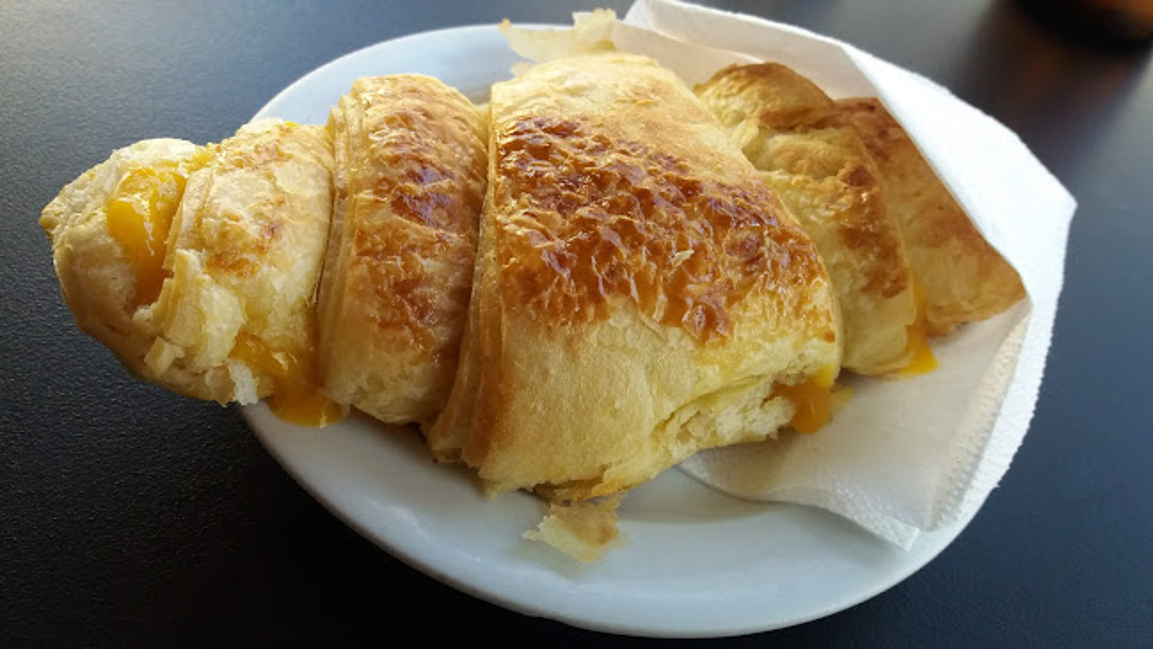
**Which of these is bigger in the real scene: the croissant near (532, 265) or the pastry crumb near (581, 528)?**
the croissant

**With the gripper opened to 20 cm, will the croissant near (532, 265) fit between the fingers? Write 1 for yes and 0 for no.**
1

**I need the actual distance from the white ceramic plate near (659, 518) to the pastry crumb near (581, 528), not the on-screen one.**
approx. 2.4 cm

